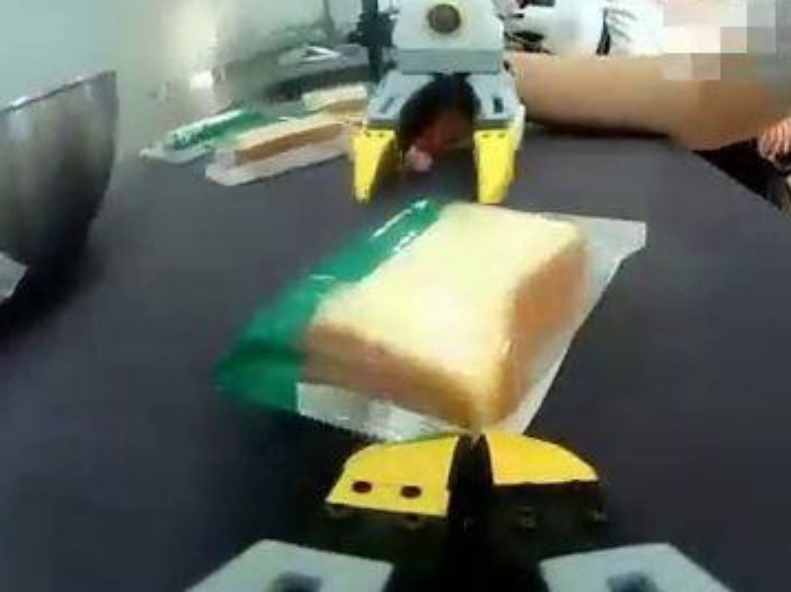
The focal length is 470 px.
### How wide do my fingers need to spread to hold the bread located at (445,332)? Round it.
7 centimeters

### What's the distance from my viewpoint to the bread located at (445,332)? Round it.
13 centimeters

